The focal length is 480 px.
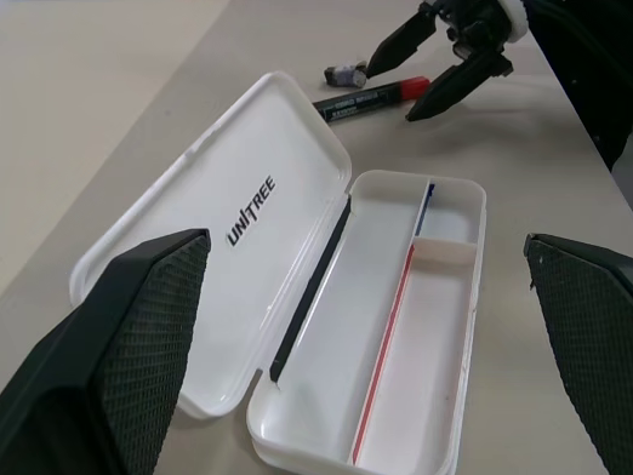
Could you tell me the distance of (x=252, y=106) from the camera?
0.258 meters

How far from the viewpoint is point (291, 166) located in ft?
0.928

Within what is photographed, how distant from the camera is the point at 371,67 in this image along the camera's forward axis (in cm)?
40.9

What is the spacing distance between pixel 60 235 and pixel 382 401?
25.5cm

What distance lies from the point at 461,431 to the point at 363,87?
33.0 centimetres

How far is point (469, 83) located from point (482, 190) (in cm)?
9.4

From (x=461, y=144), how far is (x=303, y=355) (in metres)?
0.214

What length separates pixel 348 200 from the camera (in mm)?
315

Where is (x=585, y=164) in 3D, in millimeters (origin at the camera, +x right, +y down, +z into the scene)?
(195, -53, 335)

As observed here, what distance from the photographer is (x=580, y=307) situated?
3.16 inches

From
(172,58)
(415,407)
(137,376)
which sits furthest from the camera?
(172,58)

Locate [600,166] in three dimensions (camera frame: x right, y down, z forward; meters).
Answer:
(0.204, -0.051, 0.331)

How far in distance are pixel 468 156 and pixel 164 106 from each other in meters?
0.292

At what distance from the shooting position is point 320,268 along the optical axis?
278 mm

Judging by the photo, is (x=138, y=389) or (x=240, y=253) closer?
(x=138, y=389)

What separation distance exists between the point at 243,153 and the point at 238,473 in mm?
151

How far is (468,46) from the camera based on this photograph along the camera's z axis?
338mm

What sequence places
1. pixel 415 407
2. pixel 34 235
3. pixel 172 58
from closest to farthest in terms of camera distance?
pixel 415 407
pixel 34 235
pixel 172 58

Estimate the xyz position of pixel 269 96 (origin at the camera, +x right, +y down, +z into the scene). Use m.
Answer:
(-0.027, -0.082, 0.273)

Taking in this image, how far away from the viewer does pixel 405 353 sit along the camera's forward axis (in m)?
0.238

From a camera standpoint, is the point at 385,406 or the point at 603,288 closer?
the point at 603,288

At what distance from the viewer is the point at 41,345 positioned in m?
0.063
